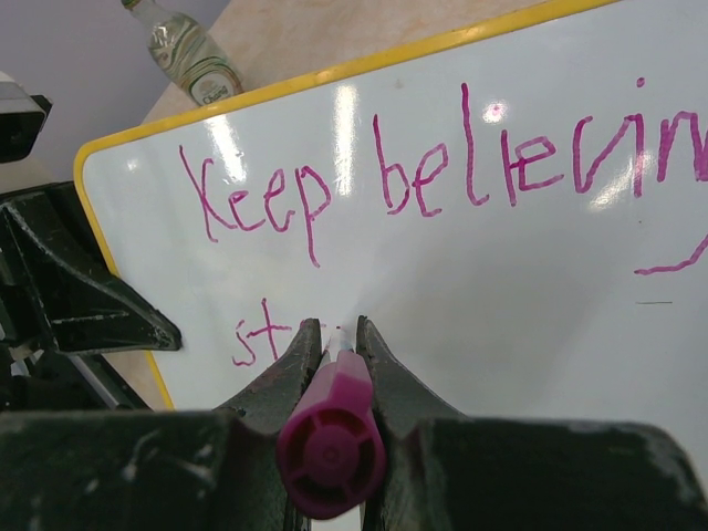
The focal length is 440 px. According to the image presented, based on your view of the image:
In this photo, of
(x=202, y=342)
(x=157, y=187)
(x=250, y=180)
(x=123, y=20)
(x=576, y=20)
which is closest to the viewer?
(x=576, y=20)

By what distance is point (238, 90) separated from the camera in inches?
20.06

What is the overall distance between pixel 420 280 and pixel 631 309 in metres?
0.081

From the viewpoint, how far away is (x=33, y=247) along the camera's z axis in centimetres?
24.9

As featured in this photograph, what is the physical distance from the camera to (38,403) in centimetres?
41.0

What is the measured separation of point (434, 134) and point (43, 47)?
2.145 ft

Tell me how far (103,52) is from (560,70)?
0.697 metres

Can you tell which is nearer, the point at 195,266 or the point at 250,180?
the point at 250,180

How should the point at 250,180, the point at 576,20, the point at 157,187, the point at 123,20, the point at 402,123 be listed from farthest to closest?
1. the point at 123,20
2. the point at 157,187
3. the point at 250,180
4. the point at 402,123
5. the point at 576,20

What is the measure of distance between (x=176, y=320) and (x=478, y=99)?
0.208 meters

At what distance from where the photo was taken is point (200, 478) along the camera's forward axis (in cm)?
3.6

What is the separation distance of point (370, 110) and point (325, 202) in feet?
0.147

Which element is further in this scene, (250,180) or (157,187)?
(157,187)

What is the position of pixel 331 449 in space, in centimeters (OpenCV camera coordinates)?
(-0.3, 2.7, 6.6)

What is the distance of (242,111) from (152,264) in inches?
4.45

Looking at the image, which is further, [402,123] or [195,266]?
[195,266]

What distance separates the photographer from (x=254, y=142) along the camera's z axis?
19.8 cm

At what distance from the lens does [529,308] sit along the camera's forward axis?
17.7cm

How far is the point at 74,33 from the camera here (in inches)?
23.38

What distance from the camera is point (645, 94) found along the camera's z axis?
138mm

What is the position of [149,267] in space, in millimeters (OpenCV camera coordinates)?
(-120, -1, 254)

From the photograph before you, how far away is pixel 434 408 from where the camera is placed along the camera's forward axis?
0.259 feet

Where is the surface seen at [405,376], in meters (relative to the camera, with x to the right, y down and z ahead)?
(0.012, 0.024, 0.098)
